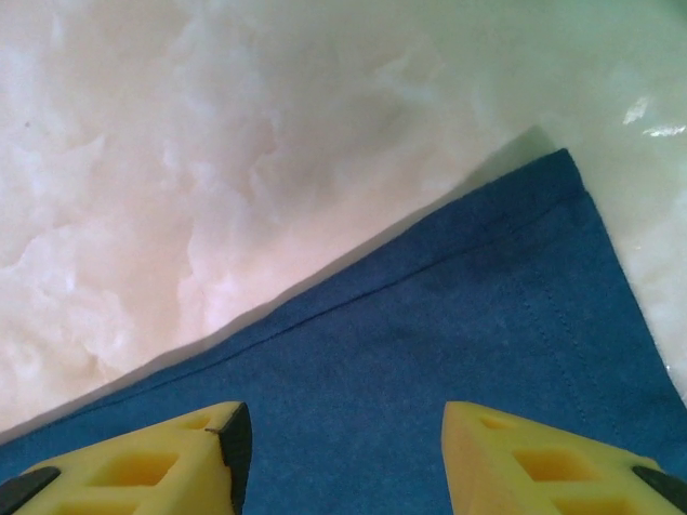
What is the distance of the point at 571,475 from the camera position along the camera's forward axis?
0.224 ft

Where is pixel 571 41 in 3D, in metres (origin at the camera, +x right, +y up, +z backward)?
(0.056, 0.053, -0.103)

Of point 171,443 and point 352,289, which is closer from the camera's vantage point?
point 171,443

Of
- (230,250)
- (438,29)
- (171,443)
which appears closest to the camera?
(171,443)

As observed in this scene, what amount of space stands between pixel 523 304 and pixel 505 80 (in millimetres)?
60

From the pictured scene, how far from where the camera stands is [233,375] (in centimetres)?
14.1

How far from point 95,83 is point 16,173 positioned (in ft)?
0.144

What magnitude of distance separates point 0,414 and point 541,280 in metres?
0.206

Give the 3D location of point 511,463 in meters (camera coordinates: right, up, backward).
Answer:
(0.026, -0.032, -0.065)

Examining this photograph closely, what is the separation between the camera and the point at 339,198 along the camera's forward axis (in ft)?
0.403

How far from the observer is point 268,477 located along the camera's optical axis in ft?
0.481

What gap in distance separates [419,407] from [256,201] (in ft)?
0.264

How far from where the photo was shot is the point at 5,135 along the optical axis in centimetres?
13.8

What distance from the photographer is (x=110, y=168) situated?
0.134 metres

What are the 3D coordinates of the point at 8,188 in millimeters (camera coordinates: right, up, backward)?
(-114, 23, -143)

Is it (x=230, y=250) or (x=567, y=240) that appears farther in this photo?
(x=230, y=250)

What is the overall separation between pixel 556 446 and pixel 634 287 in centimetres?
6.6

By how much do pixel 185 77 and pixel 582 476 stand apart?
5.24 inches

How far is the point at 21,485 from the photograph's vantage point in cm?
6.0

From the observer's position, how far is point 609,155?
0.352 feet

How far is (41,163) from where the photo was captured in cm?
13.8

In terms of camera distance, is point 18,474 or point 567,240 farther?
point 18,474

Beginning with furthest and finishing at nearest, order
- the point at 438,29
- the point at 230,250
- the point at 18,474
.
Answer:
the point at 18,474 → the point at 230,250 → the point at 438,29
